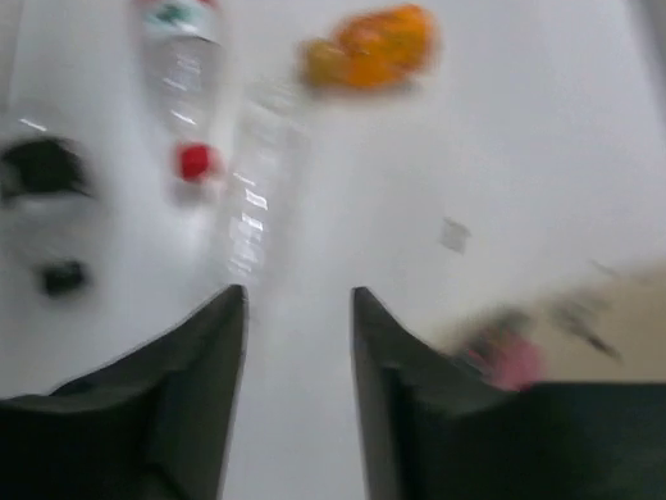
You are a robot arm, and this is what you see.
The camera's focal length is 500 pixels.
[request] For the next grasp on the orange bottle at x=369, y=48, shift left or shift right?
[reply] Right.
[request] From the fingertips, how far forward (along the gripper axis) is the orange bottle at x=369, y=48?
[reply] 0.324 m.
